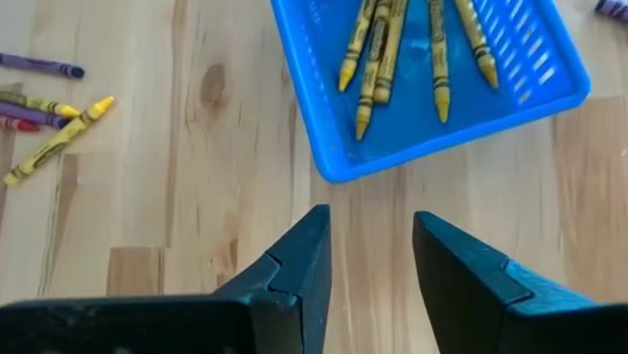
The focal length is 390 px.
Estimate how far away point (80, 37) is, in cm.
28.0
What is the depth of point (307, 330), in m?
0.07
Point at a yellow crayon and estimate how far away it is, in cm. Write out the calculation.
Location: (79, 123)
Edges: (7, 183), (113, 97)
Apparent span = √((113 − 7)² + (183 − 97)²) = 136 px
True span ≈ 9.5 cm
Depth = focal length × true span / apparent span = 390 × 9.5 / 136 = 27.2 cm
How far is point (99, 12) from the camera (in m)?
0.28
